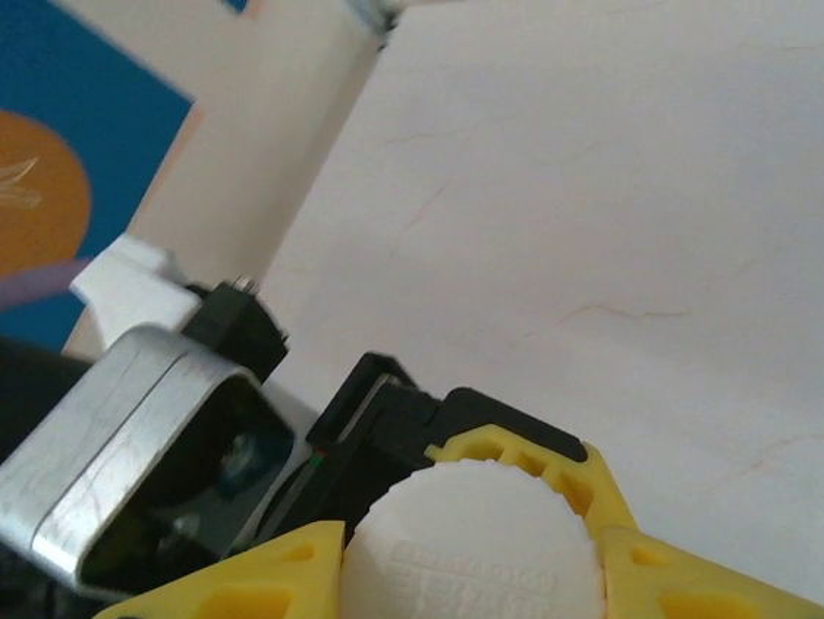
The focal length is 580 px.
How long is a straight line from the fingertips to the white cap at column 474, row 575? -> around 0.5 in
